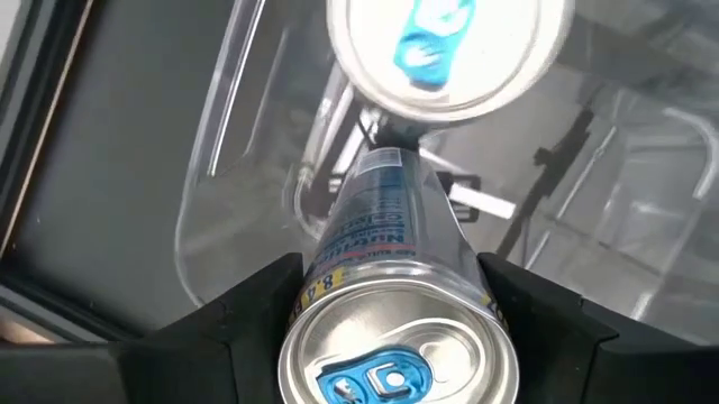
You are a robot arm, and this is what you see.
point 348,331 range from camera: 7.4 cm
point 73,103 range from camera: 23.6 cm
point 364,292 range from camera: 7.2 cm
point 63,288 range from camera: 25.5 cm
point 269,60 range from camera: 22.3 cm
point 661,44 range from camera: 20.4 cm
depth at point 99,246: 24.9 cm
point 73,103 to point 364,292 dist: 26.5 cm
